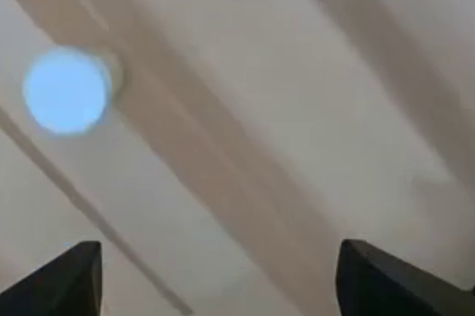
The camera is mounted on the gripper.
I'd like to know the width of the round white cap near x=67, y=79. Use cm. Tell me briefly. To fit around the round white cap near x=67, y=79, the fingers should spread 2.9cm.
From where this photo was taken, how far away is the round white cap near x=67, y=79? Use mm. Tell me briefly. The round white cap near x=67, y=79 sits 178mm from the camera.
